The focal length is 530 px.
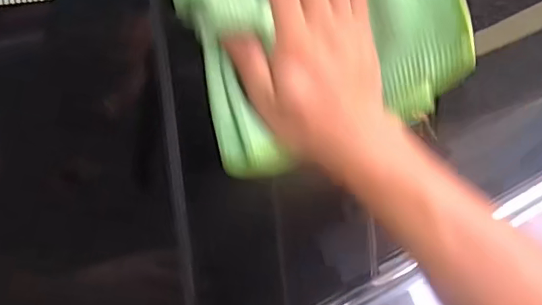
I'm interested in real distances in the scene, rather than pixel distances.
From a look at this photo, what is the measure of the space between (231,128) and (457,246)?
0.164 m

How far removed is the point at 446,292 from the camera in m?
0.332

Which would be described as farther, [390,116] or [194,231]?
[194,231]

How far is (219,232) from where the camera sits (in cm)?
80.8

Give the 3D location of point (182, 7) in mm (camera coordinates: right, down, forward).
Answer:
(-51, -86, 312)

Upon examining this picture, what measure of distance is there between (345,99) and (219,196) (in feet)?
1.576

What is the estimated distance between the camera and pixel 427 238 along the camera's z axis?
33.3cm

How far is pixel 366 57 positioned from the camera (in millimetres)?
369

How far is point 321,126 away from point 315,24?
6.8cm

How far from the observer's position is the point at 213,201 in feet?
2.635

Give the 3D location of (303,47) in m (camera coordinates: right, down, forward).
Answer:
(0.022, -0.069, 0.342)

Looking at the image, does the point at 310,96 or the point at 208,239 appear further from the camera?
the point at 208,239

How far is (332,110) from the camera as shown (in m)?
0.350

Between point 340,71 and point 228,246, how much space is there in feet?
1.692

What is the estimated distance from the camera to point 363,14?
376 millimetres

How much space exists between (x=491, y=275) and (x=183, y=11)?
24.0 cm

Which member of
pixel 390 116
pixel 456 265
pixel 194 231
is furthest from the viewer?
pixel 194 231

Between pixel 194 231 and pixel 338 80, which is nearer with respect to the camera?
pixel 338 80

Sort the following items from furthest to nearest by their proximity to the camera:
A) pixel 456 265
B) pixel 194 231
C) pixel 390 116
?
1. pixel 194 231
2. pixel 390 116
3. pixel 456 265

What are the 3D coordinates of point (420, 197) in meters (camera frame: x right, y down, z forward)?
(0.095, 0.028, 0.334)

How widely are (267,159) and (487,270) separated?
155 mm

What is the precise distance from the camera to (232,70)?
1.184ft

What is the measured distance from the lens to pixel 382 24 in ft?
1.284
